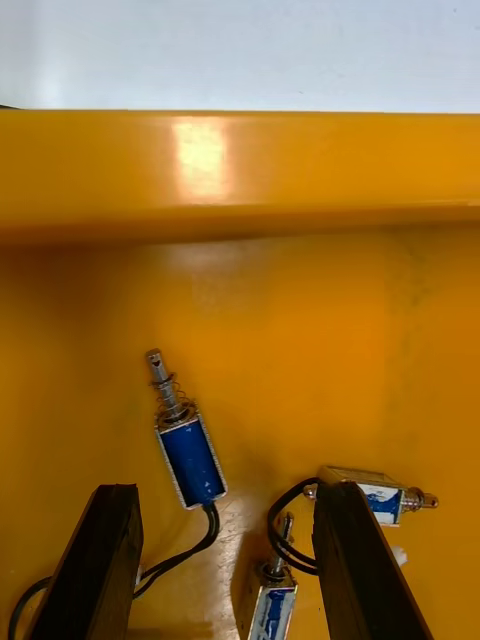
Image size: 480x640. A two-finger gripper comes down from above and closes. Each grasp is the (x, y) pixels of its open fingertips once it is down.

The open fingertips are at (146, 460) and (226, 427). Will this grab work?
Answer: Yes

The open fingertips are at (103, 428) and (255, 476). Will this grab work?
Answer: Yes

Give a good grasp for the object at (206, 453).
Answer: [[132, 470], [246, 445]]

